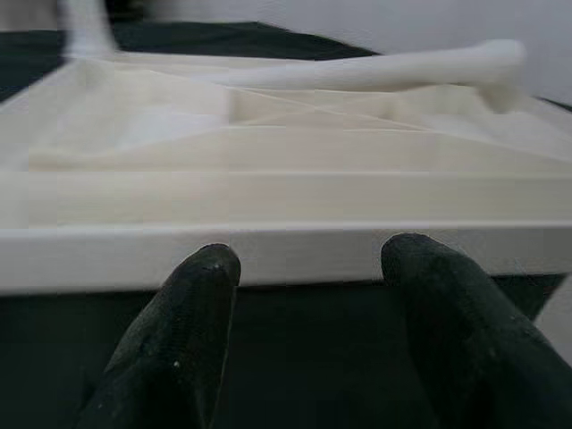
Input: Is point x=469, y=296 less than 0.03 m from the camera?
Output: no
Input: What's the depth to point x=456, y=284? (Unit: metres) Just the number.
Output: 0.069
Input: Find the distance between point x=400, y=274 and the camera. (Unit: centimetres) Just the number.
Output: 8.6
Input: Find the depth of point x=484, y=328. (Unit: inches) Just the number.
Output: 2.4
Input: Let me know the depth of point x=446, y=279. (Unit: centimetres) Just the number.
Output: 7.2
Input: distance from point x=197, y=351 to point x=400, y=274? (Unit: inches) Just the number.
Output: 1.9
